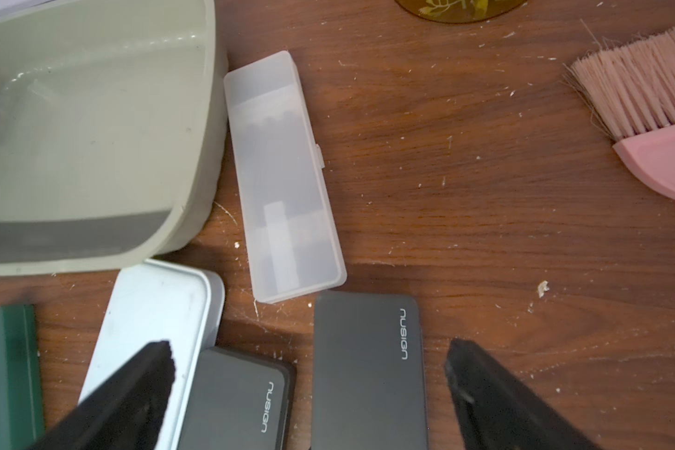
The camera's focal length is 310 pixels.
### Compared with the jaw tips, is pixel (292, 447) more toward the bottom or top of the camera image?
Bottom.

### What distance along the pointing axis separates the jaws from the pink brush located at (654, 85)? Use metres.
0.155 m.

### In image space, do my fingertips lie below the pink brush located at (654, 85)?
Yes.

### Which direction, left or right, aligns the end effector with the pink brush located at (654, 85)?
Right.

